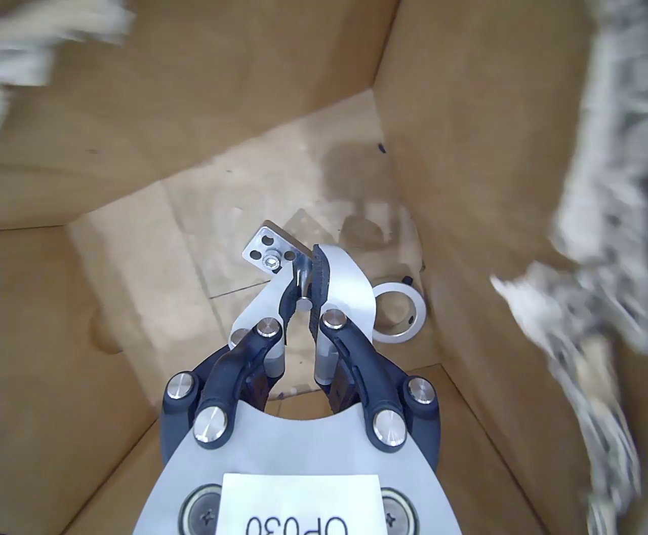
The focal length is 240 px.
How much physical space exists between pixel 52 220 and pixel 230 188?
0.503ft

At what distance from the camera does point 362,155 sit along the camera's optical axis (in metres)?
0.177

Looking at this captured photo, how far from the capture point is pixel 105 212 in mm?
212

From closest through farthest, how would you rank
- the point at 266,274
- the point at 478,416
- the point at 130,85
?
the point at 130,85 < the point at 478,416 < the point at 266,274

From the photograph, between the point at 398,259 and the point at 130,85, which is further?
the point at 398,259

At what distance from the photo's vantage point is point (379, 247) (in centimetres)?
18.8

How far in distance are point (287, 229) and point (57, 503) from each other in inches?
10.35

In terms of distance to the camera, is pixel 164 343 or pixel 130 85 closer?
pixel 130 85

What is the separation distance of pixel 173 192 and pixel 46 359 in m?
0.164

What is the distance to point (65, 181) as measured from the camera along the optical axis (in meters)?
0.146

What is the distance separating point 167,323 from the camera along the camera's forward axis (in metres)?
0.228

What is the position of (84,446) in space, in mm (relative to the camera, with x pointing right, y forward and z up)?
(-181, 184, -150)

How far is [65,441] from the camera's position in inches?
6.82

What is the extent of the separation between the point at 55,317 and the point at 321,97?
0.892ft

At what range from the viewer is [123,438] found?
8.48 inches

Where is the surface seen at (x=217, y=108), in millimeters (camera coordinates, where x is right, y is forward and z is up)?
(-50, 132, 84)

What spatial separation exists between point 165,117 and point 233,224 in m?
0.091

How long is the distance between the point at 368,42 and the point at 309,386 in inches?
9.89

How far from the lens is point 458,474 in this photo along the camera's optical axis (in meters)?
0.124

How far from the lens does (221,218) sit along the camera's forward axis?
0.201 metres

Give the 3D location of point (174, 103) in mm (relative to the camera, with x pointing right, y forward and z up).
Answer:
(-65, 115, 77)

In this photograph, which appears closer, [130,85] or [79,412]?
[130,85]

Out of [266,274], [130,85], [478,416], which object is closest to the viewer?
[130,85]
